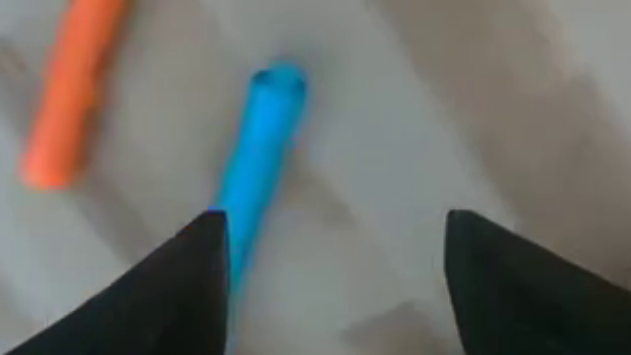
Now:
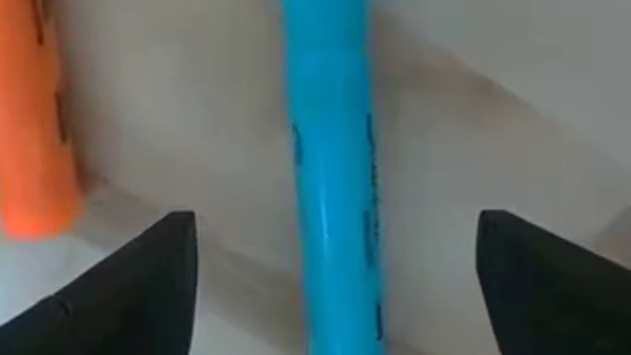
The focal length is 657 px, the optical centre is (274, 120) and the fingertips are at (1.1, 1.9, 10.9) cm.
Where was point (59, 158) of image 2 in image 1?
[77, 146]
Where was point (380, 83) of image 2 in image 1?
[280, 186]
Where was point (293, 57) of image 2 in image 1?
[236, 151]
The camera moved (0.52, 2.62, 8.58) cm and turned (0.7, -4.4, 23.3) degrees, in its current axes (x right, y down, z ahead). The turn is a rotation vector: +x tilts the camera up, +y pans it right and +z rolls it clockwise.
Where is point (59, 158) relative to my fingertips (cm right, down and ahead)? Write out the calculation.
Same point in image 1: (77, 146)
Lens distortion: small
Without the rotation = (77, 146) rotated by (-0.7, 4.4, -23.3) degrees = (157, 218)
Parallax in x = 157 - 59 = 98 px
Pixels from centre = 157 - 274 = -117 px
Depth = (focal length × move right - pixels from centre × move ahead) / parallax = (657 × 0.52 - (-117) × 8.58) / 98 = (341.64 - (-1003.86)) / 98 = 1345.5 / 98 = 13.7 cm
Right of the camera = (x - centre x) × depth / focal length = (59 - 274) × 13.7 / 657 = -4.5 cm
Down from the camera = (y - centre y) × depth / focal length = (158 - 120) × 13.7 / 657 = 0.8 cm
From the fingertips = (right, down, depth) - fingertips = (-4.5, 0.8, 13.7) - (1.1, 1.9, 10.9) = (-5.6, -1.1, 2.8) cm
Between the fingers? no
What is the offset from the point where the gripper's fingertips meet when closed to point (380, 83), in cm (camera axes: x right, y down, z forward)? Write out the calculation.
Same point in image 1: (280, 186)
Lens distortion: small
Without the rotation = (280, 186) rotated by (-0.7, 4.4, -23.3) degrees = (357, 176)
Parallax in y = 176 - 83 = 93 px
Pixels from centre = 176 - 120 = 56 px
Depth = (focal length × move down - pixels from centre × move ahead) / parallax = (657 × 2.62 - 56 × 8.58) / 93 = (1721.34 - 480.48) / 93 = 1240.86 / 93 = 13.3 cm
Right of the camera = (x - centre x) × depth / focal length = (380 - 274) × 13.3 / 657 = 2.1 cm
Down from the camera = (y - centre y) × depth / focal length = (83 - 120) × 13.3 / 657 = -0.7 cm
From the fingertips = (right, down, depth) - fingertips = (2.1, -0.7, 13.3) - (1.1, 1.9, 10.9) = (1.0, -2.6, 2.4) cm
Between the fingers? no
